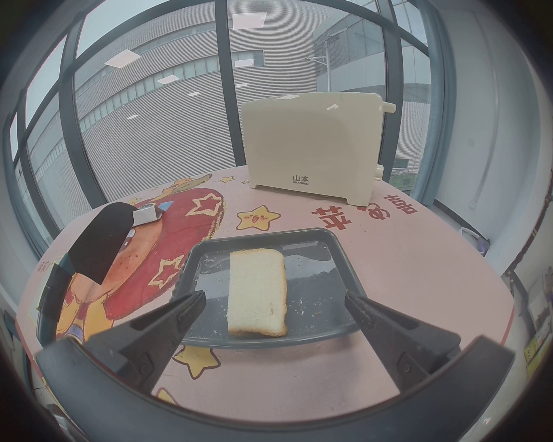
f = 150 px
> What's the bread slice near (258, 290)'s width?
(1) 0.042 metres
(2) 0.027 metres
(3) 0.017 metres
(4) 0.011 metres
(1)
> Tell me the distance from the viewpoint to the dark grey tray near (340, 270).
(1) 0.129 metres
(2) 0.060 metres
(1)
